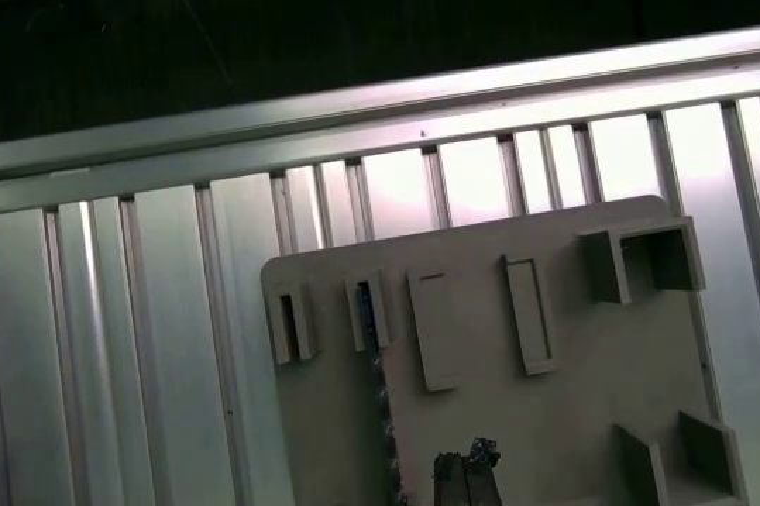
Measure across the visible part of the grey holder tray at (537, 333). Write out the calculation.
Real size ≈ 20.7 cm
Edges: (288, 444), (701, 375)
Size in pixels = √((701 - 288)² + (444 - 375)²) = 419 px
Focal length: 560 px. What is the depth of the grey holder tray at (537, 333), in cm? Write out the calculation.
Distance = focal length × real size / size in pixels = 560 × 20.7 / 419 = 27.7 cm
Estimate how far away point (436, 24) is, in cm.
107.8
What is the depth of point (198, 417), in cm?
27.7
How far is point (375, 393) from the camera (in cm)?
26.9
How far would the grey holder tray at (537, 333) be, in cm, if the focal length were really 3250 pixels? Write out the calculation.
Distance = focal length × real size / size in pixels = 3250 × 20.7 / 419 = 160.6 cm
